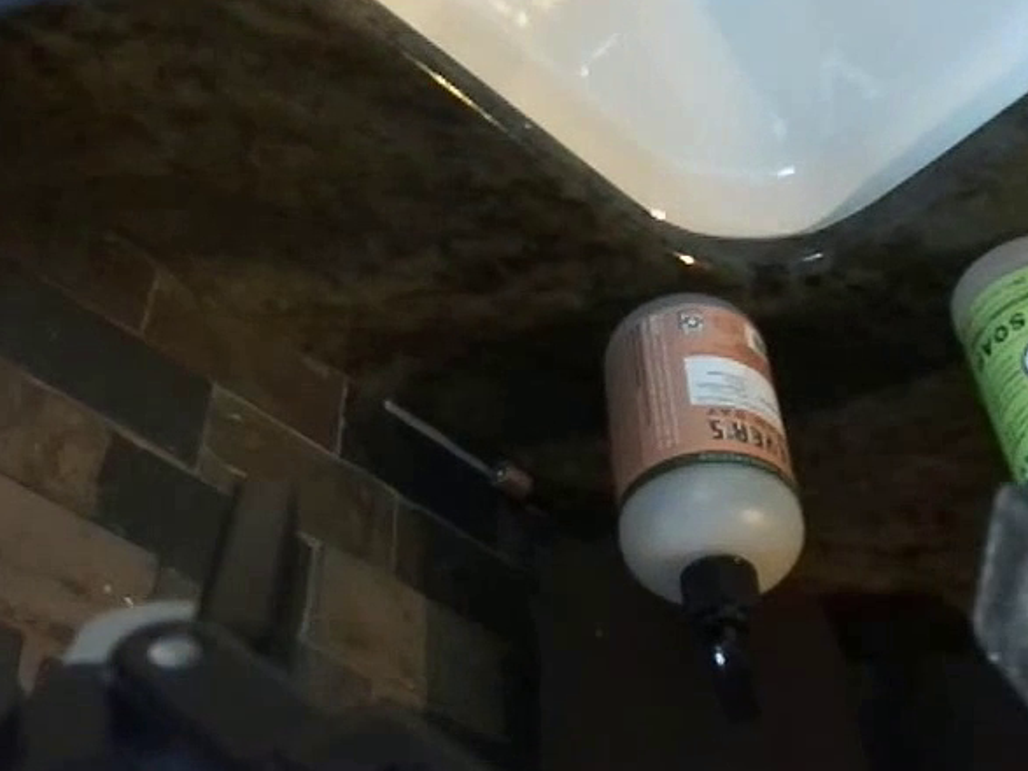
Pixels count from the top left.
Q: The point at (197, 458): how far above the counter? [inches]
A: Roughly 3.6 in
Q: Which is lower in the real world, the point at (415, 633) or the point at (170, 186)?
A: The point at (170, 186)
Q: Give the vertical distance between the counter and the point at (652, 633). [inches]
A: Roughly 4.5 in
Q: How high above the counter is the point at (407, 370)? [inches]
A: Roughly 0.0 in
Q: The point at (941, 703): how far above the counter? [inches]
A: Roughly 2.9 in
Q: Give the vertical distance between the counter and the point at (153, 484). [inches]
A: Roughly 4.5 in
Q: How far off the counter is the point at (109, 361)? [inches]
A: Roughly 2.8 in
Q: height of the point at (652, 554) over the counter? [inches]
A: Roughly 4.8 in
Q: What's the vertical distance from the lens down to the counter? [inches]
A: Roughly 16.7 in
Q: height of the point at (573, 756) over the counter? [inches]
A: Roughly 7.0 in
